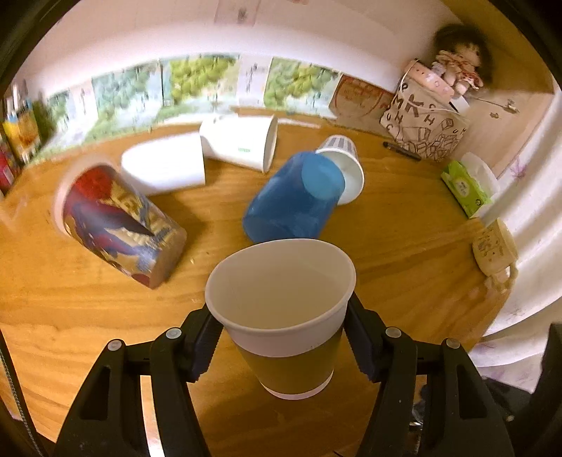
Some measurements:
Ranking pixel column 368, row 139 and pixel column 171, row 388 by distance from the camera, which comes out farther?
Pixel column 368, row 139
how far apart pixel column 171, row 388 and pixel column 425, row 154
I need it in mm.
About 591 millimetres
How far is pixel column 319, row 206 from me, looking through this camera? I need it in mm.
About 194 millimetres
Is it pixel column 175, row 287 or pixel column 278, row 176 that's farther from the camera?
Pixel column 278, row 176
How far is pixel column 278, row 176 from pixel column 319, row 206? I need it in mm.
About 47 millimetres
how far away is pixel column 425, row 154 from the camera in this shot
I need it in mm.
About 420 millimetres
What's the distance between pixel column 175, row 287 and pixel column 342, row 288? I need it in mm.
About 147 millimetres
